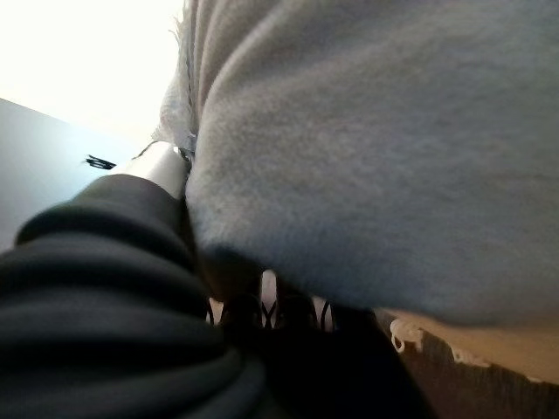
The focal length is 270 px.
A string stretched from the spot at x=427, y=126 to the spot at x=433, y=161 would measure 0.7 centimetres.
The spot at x=427, y=126 appears at a camera distance of 5.2 centimetres.
The estimated depth of the spot at x=433, y=161 from the camera is 5.2 centimetres.
From where the picture was taken, the spot at x=405, y=121 is about 5.3 centimetres away.
